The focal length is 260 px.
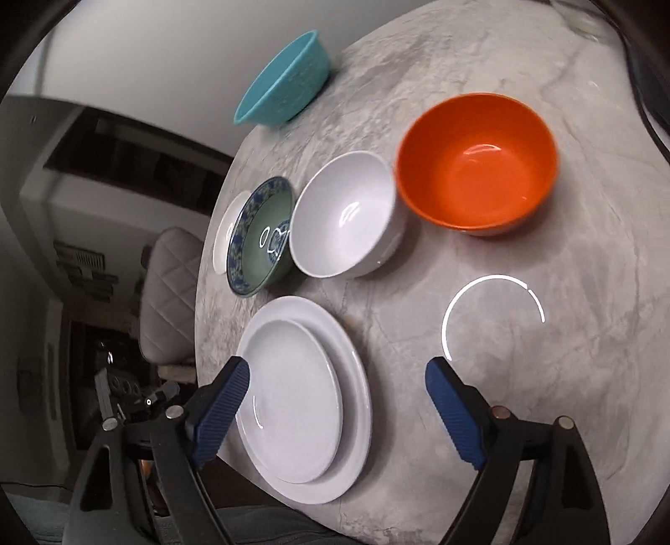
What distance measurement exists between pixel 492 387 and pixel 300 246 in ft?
0.64

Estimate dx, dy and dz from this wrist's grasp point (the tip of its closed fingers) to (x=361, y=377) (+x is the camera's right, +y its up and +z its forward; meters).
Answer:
(0.018, -0.028, 0.056)

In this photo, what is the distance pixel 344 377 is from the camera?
19.7 cm

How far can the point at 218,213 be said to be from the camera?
1.914ft

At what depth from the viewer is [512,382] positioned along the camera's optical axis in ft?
0.42

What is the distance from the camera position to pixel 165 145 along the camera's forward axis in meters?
2.20

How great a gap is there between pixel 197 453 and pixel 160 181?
3.72m

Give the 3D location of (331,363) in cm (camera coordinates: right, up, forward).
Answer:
(-0.4, -6.1, 21.0)

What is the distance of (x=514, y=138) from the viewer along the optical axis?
0.12 meters

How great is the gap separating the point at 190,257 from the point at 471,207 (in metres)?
0.88

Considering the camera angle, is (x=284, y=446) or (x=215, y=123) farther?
(x=215, y=123)

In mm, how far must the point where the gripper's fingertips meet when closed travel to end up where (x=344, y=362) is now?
73

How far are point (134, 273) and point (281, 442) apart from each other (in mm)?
3054

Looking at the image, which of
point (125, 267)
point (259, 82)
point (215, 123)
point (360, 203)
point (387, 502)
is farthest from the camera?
point (125, 267)

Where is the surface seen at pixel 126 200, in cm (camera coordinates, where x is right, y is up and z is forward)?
(-171.7, 73.7, 147.8)

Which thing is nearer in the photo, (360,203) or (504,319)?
(504,319)

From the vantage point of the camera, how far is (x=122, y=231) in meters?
1.54

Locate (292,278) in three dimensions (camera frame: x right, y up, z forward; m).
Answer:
(-0.053, 0.015, 0.305)

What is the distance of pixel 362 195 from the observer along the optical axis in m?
0.23

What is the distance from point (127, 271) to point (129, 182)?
1.16 metres

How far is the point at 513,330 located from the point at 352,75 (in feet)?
1.41

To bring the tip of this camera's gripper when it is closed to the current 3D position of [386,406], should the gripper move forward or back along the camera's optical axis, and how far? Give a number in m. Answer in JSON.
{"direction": "forward", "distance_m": 0.061}

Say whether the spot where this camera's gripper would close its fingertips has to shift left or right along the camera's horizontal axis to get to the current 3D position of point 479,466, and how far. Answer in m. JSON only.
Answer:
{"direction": "right", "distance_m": 0.044}

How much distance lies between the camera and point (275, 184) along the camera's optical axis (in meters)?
0.28

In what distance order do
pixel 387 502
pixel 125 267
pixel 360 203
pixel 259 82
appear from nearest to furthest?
pixel 387 502 < pixel 360 203 < pixel 259 82 < pixel 125 267

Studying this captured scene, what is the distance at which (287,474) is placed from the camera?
0.709ft

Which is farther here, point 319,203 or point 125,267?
point 125,267
